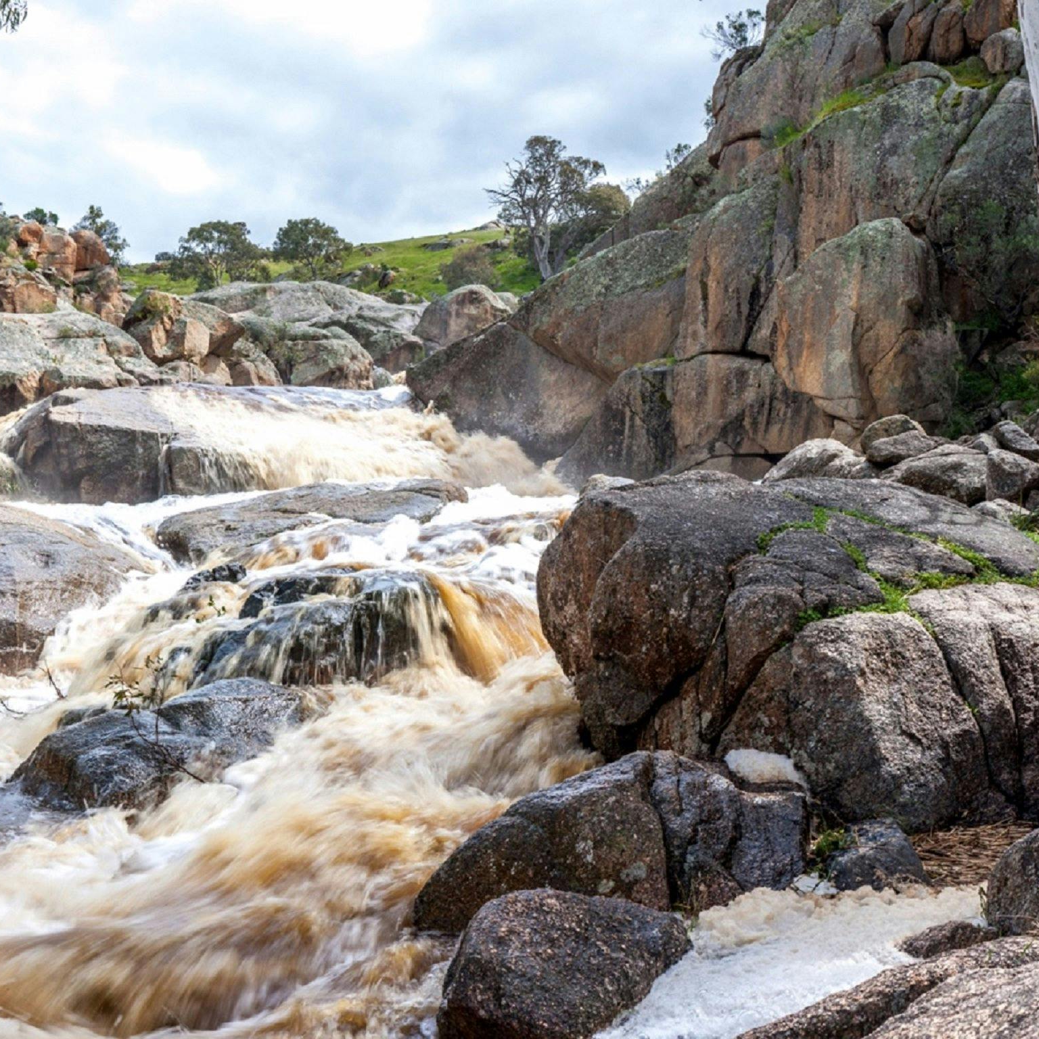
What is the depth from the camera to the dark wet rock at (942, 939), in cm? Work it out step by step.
Edges: (902, 951), (989, 927)
Physical size parallel to the image plane ~ 30.3 cm
Size in pixels = sqrt((989 - 902)**2 + (951 - 927)**2) = 90 px
Focal length ~ 1010 px
Depth = focal length * physical size / size in pixels = 1010 * 30.3 / 90 = 340.0 cm
